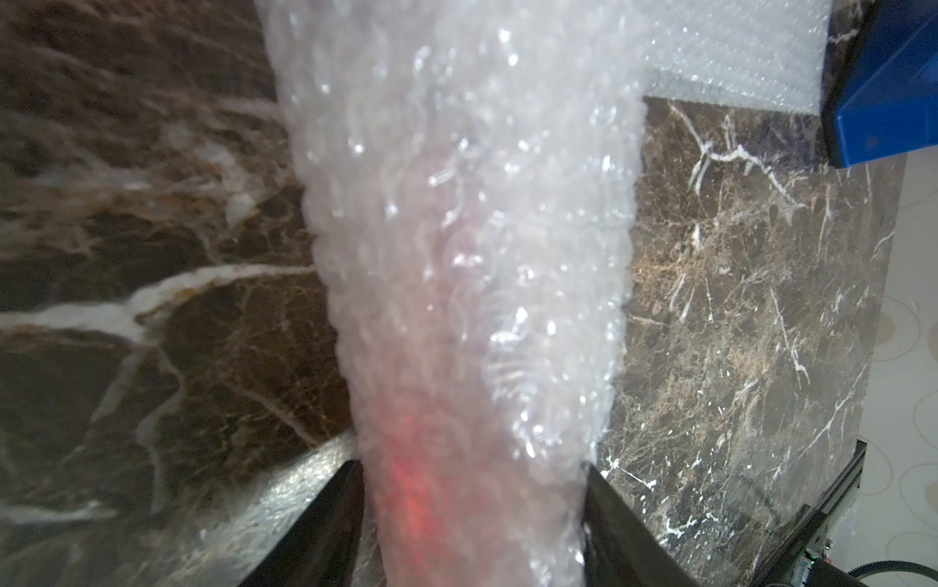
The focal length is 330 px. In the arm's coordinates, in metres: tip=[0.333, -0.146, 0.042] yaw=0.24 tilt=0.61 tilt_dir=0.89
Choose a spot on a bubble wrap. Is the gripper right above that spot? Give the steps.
Bubble wrap: at (731, 52)
Where the gripper would land: (465, 479)
Gap right in the picture ≈ 0.187 m
Gap up in the picture ≈ 0.167 m
Picture right, in the arm's axes = (cos(yaw), sin(yaw)) = (cos(0.24), sin(0.24)) = (0.971, 0.238)
Picture up, in the arm's axes = (-sin(yaw), cos(yaw)) = (-0.238, 0.971)
Move = gap right · picture right + gap up · picture up = 0.187 · (0.971, 0.238) + 0.167 · (-0.238, 0.971) = (0.142, 0.207) m
Goal = tip + move = (0.333, -0.146) + (0.142, 0.207) = (0.475, 0.061) m
Length of the move = √(0.142² + 0.207²) = 0.251 m
Lined up (within 0.02 m)? 0.251 ≥ 0.02, so no
